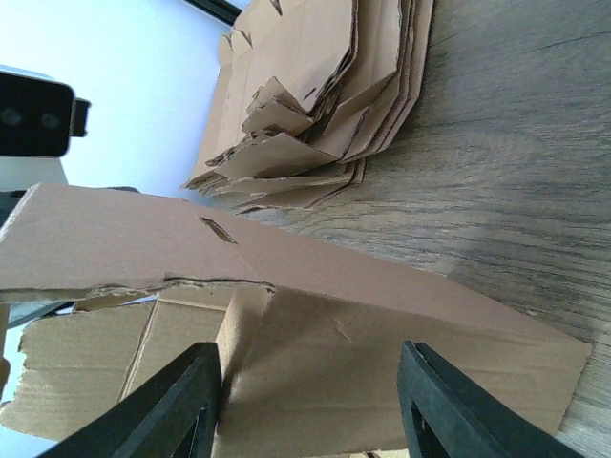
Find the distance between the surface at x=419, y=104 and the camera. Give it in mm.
312

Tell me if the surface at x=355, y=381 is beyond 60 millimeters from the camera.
Yes

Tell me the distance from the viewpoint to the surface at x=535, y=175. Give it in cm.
21.9

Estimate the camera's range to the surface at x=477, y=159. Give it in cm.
25.3

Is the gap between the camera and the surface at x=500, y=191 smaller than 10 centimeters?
No

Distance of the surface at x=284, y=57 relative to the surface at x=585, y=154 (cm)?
40.9

